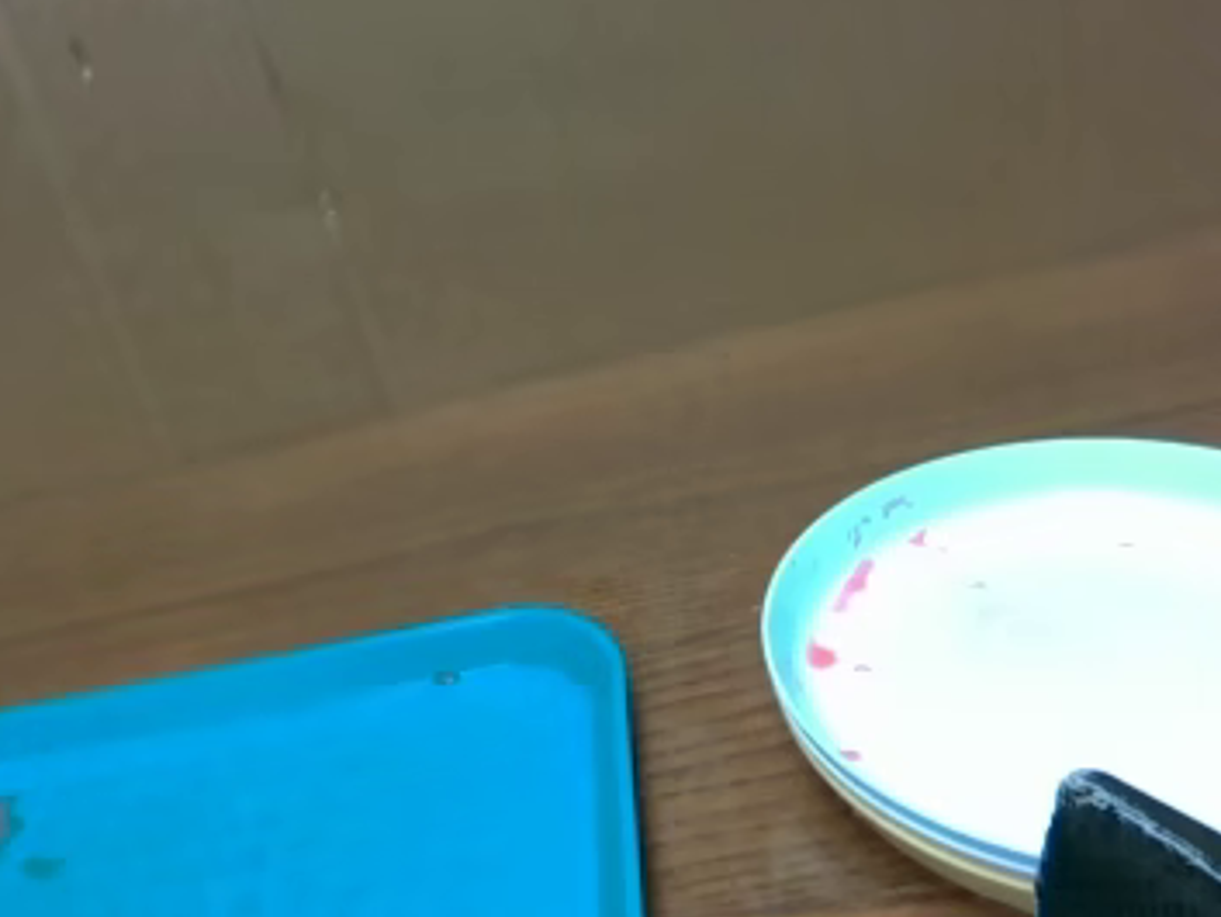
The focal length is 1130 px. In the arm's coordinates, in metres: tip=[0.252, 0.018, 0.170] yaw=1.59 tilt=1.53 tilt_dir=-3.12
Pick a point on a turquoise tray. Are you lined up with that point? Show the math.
Turquoise tray: at (306, 839)
Spot straight below the gripper: below the image
Error right in the image ~ -0.118 m
Error up in the image ~ 0.192 m
Image right, in the arm's axes = (cos(yaw), sin(yaw)) = (cos(1.59), sin(1.59)) = (-0.019, 1.000)
Image up, in the arm's axes = (-sin(yaw), cos(yaw)) = (-1.000, -0.019)
Move = error right * image right + error up * image up = -0.118 * (-0.019, 1.000) + 0.192 * (-1.000, -0.019) = (-0.190, -0.122) m
Goal = tip + move = (0.252, 0.018) + (-0.190, -0.122) = (0.062, -0.104) m
Distance to move = sqrt((-0.190)**2 + (-0.122)**2) = 0.226 m
Lined up (within 0.02 m)? 0.226 >= 0.02, so no
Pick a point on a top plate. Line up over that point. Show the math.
Top plate: at (1150, 610)
Spot straight below the gripper: below the image
Error right in the image ~ 0.154 m
Error up in the image ~ 0.209 m
Image right, in the arm's axes = (cos(yaw), sin(yaw)) = (cos(1.59), sin(1.59)) = (-0.019, 1.000)
Image up, in the arm's axes = (-sin(yaw), cos(yaw)) = (-1.000, -0.019)
Move = error right * image right + error up * image up = 0.154 * (-0.019, 1.000) + 0.209 * (-1.000, -0.019) = (-0.212, 0.150) m
Goal = tip + move = (0.252, 0.018) + (-0.212, 0.150) = (0.040, 0.168) m
Distance to move = sqrt((-0.212)**2 + 0.150**2) = 0.260 m
Lined up already (within 0.02 m)? 0.260 >= 0.02, so no
